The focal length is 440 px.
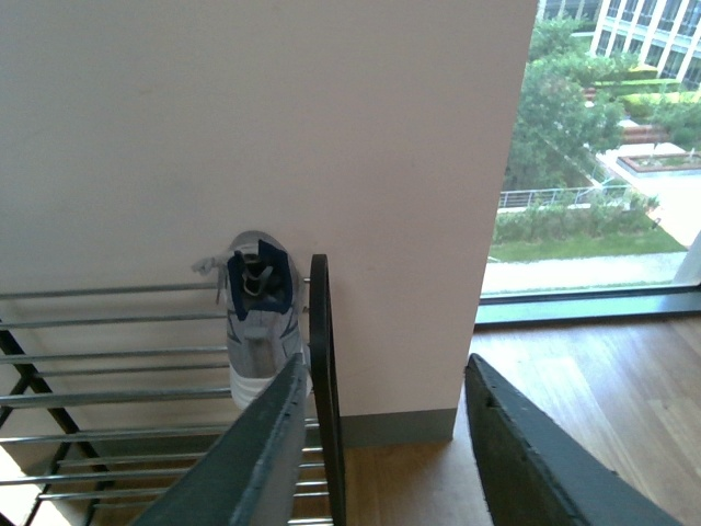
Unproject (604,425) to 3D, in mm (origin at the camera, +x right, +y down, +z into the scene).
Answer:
(567, 354, 969)

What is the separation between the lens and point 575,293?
4.216 ft

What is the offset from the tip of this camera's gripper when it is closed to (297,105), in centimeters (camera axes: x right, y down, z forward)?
(-6.8, -20.4, 38.5)

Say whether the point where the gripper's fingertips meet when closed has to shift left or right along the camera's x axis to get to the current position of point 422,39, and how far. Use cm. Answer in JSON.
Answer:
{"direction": "right", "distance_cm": 6.7}

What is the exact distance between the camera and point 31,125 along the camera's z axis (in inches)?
18.72

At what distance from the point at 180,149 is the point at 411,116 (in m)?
0.270

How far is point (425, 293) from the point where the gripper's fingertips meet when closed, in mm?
573

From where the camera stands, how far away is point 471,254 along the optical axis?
2.058 feet

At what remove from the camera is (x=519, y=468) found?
2.87 inches

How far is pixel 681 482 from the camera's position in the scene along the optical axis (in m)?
0.866

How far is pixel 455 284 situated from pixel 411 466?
18.16 inches

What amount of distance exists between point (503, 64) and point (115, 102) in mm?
424

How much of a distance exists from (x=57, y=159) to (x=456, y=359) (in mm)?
655

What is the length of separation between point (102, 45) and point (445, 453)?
2.983 feet

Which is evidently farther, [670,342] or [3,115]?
[670,342]

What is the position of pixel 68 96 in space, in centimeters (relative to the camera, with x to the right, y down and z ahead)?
(-30.2, -18.3, 46.2)

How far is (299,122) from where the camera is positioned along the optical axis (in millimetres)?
497

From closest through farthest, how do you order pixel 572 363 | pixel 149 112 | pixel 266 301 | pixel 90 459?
pixel 266 301 → pixel 149 112 → pixel 90 459 → pixel 572 363

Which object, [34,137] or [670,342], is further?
[670,342]

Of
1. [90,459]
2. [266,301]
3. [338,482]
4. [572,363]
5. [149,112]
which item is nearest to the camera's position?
[266,301]

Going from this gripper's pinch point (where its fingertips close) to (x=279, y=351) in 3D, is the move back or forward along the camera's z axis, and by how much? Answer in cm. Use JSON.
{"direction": "forward", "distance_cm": 29.9}

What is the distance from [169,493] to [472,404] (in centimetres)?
6.1

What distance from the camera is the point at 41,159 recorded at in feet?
1.637

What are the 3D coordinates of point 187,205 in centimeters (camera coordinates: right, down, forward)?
(-20.5, -7.9, 54.7)

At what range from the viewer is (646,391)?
3.421 feet

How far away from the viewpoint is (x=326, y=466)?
0.549 metres

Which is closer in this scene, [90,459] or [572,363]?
[90,459]
